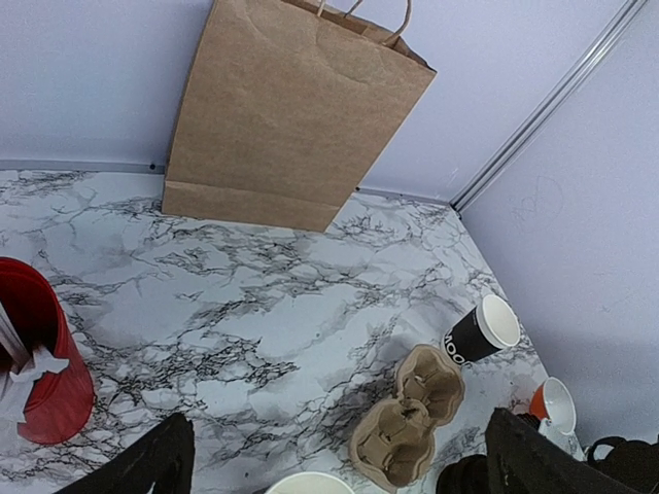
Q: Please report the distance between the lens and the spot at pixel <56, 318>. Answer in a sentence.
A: The camera sees the spot at pixel <56, 318> at a depth of 202 millimeters.
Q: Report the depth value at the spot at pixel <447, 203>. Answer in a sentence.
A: From where the picture was taken, the spot at pixel <447, 203> is about 921 millimeters away.
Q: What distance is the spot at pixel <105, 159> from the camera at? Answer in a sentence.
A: The camera is separated from the spot at pixel <105, 159> by 448 millimeters.
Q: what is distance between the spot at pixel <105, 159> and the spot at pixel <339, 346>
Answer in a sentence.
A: The estimated distance from the spot at pixel <339, 346> to the spot at pixel <105, 159> is 453 millimeters.
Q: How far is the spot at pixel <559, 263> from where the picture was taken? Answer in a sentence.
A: From the look of it, the spot at pixel <559, 263> is 695 millimeters from the camera.
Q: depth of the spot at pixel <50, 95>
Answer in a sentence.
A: The estimated depth of the spot at pixel <50, 95> from the camera is 326 millimeters.
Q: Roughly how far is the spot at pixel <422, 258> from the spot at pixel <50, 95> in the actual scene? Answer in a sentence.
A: From the spot at pixel <422, 258> to the spot at pixel <50, 95> it is 683 millimeters.
